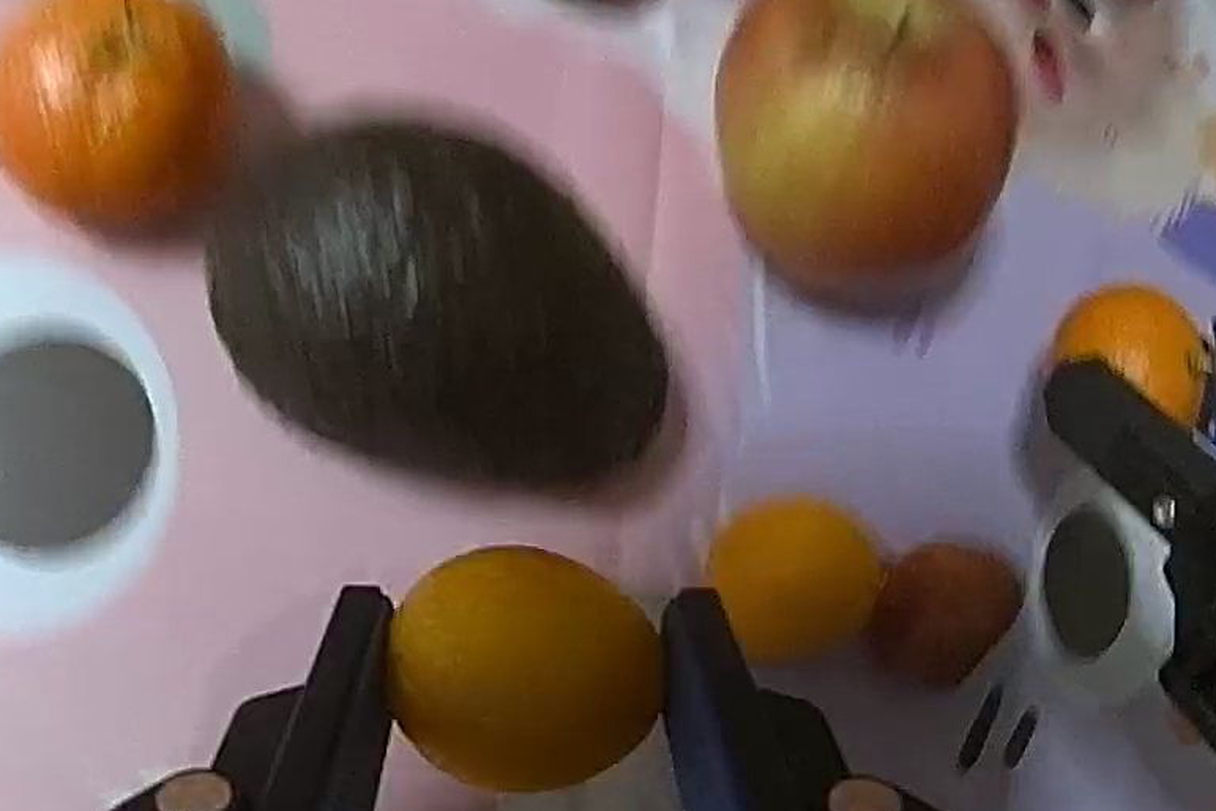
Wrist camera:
- To centre the avocado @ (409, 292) by trimming the frame, which side should I trim, right or left?
= right
- To make space for a caption beside the brown wrinkled fruit @ (943, 612), away from the avocado, should the image be padded on the right or left edge?
= right
- In pixel coordinates where y counts downward from the top row, which of the brown wrinkled fruit @ (943, 612) or the avocado has the larger y value?
= the brown wrinkled fruit
- If the photo were read like a map with north at the top, which of the brown wrinkled fruit @ (943, 612) or the avocado would be further north?
= the avocado
